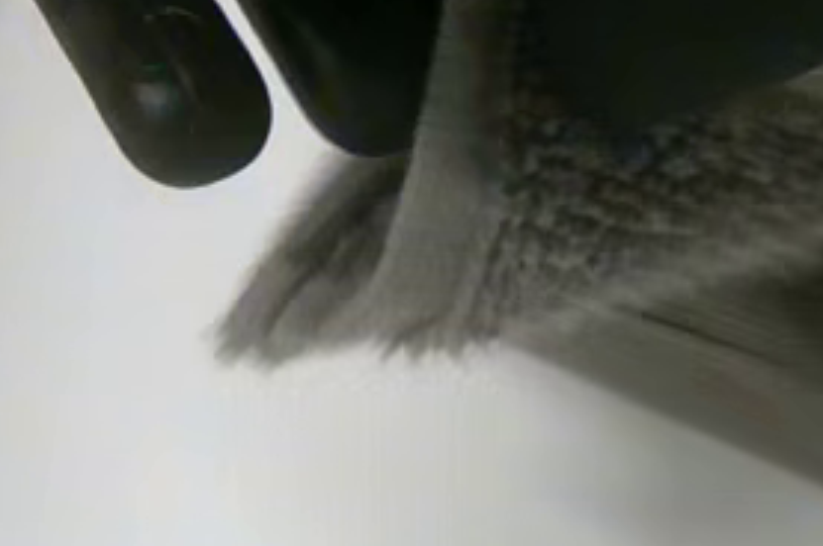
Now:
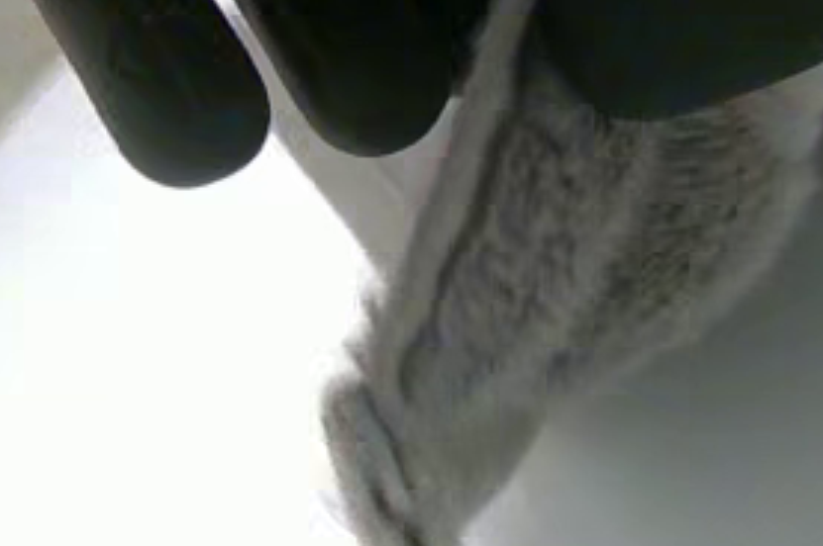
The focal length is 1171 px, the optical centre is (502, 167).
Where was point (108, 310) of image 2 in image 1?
[88, 425]
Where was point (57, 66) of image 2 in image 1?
out of view
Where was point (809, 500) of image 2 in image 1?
out of view
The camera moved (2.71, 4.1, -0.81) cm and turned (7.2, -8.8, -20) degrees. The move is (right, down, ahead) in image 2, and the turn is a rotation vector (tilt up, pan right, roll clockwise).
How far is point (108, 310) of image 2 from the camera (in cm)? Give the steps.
In image 1: (88, 425)
Lens distortion: small
With the camera's turn undone = (88, 425) rotated by (-7.2, 8.8, 20) degrees = (184, 440)
Shift in y = 440 − 310 = 130 px
Pixels from centre = 440 − 167 = 273 px
Depth = (focal length × move down − pixels from centre × move ahead) / shift = (1171 × 4.1 − 273 × (-0.81)) / 130 = (4801.1 − (-221.13)) / 130 = 5022.23 / 130 = 38.6 cm
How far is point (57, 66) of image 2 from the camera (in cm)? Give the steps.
In image 1: out of view, so can't triangulate
Estimated depth ≈ 63.9 cm
